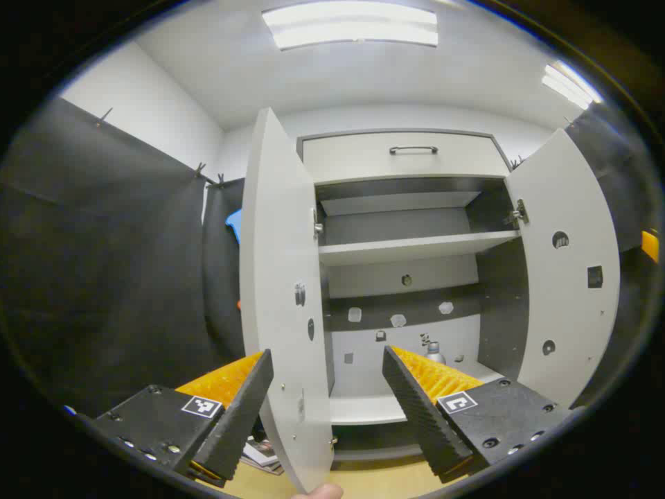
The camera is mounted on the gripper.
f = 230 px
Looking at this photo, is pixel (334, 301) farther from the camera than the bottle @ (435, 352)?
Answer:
yep
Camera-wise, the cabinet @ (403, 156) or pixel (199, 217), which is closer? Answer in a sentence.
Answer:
Of the cabinet @ (403, 156) and pixel (199, 217), nearest the camera position is the cabinet @ (403, 156).
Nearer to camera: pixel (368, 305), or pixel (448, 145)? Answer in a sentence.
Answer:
Of the two, pixel (368, 305) and pixel (448, 145), the one nearest the camera is pixel (448, 145).
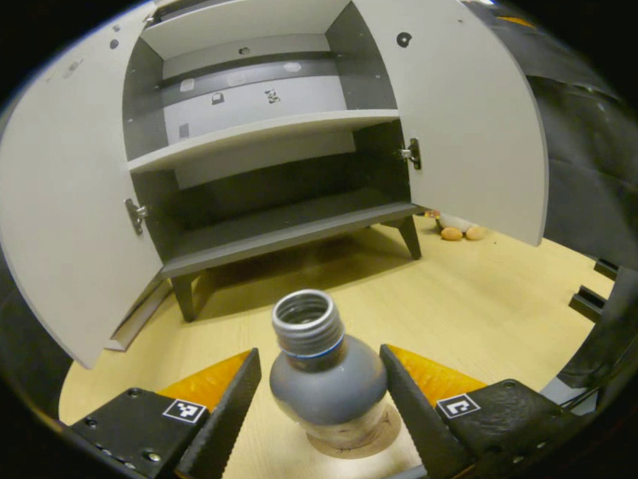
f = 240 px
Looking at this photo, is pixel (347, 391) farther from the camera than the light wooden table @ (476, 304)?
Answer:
nope
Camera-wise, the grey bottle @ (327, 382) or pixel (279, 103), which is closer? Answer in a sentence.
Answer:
Of the grey bottle @ (327, 382) and pixel (279, 103), nearest the camera position is the grey bottle @ (327, 382).
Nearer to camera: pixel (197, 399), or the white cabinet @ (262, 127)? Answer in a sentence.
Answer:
Of the two, pixel (197, 399) and the white cabinet @ (262, 127), the one nearest the camera is pixel (197, 399).
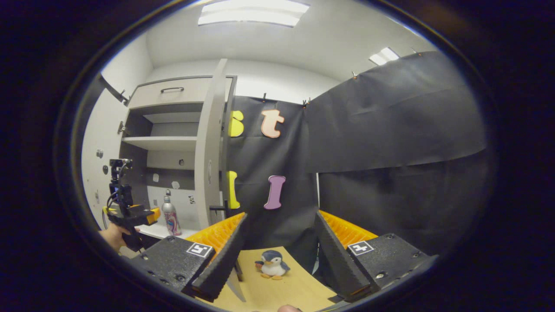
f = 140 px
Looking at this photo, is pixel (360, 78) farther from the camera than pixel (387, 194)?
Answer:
yep
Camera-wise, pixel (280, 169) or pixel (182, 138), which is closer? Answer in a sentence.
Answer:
Of pixel (280, 169) and pixel (182, 138), nearest the camera position is pixel (182, 138).
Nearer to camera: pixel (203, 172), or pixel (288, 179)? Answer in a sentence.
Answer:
Of the two, pixel (203, 172) and pixel (288, 179), the one nearest the camera is pixel (203, 172).
